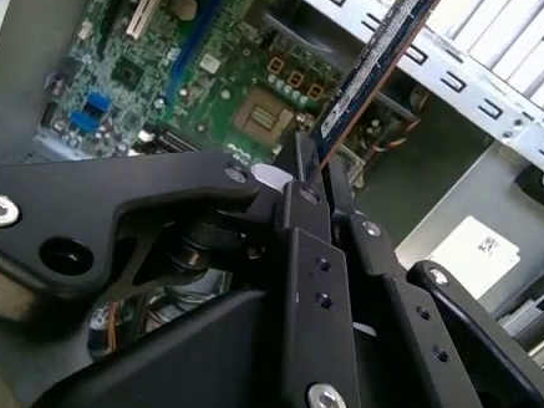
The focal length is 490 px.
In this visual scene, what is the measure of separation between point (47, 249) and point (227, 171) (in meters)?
0.049

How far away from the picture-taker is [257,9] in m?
0.361

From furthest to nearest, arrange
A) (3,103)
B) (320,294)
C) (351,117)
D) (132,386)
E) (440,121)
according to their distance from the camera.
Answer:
1. (3,103)
2. (440,121)
3. (351,117)
4. (320,294)
5. (132,386)

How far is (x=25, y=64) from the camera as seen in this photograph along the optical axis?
13.64 inches

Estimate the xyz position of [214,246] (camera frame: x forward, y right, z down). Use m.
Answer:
(0.105, -0.012, 0.009)

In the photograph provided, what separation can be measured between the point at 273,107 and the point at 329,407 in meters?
0.347

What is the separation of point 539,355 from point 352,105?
0.489 m

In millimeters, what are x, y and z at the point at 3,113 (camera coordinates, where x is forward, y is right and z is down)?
(362, -196, -66)

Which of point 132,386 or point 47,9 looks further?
point 47,9

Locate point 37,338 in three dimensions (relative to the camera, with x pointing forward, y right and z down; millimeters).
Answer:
(67, -31, 18)

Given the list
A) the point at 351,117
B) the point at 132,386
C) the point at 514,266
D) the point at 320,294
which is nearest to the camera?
the point at 132,386

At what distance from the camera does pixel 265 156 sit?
1.372ft

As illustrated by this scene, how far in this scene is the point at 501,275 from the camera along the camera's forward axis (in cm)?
27.8

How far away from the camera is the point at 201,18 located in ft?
1.191

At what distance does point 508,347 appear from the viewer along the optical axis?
100mm

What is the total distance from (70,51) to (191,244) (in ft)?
1.151

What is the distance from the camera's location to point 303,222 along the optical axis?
0.110 metres

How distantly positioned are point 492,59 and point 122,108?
0.299 m

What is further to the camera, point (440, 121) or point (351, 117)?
point (440, 121)

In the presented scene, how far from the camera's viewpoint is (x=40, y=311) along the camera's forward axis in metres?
0.064

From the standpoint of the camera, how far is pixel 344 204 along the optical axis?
136mm

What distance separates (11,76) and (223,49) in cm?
15.0

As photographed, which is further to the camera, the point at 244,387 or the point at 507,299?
the point at 507,299
